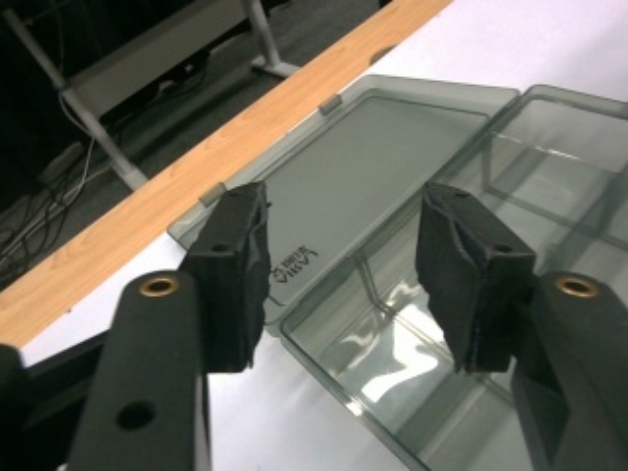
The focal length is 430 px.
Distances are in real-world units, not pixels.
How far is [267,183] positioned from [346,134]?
7.0 cm

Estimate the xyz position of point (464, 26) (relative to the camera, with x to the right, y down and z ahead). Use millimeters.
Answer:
(135, -188, 380)

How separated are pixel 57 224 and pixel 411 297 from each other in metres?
1.662

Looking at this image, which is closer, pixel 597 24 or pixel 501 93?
pixel 501 93

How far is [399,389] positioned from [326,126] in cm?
20.9

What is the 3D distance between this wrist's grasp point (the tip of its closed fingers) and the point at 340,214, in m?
0.159

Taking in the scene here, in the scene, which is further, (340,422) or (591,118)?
(591,118)

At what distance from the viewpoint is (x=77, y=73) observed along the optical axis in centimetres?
146.8

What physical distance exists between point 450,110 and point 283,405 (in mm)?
229

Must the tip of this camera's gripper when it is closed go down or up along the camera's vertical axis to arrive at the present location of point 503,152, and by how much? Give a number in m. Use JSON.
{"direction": "up", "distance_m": 0.044}

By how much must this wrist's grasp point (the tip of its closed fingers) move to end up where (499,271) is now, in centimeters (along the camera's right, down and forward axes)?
(2.8, 1.1, -3.2)

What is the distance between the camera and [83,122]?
141.7cm

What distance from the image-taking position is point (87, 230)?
0.364 m

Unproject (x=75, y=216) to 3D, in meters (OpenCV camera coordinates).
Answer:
(-0.873, -0.069, 1.556)

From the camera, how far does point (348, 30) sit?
1.935 metres

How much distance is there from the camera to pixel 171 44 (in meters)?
1.571

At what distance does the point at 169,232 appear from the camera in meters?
0.297

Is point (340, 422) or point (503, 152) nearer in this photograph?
point (340, 422)

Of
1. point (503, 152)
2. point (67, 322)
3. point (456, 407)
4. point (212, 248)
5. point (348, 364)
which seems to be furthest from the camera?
point (67, 322)

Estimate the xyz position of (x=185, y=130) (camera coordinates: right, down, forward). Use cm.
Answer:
(-52.4, -42.9, 174.0)

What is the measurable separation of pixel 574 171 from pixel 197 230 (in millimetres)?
238

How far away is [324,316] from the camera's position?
8.30 inches

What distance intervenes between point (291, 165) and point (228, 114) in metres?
1.528

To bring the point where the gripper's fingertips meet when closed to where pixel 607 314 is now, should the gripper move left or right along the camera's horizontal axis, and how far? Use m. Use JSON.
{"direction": "right", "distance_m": 0.042}

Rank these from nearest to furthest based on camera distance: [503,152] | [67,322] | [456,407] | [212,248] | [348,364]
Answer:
[212,248] < [456,407] < [348,364] < [503,152] < [67,322]

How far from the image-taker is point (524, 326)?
7.6cm

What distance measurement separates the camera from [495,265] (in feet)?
0.248
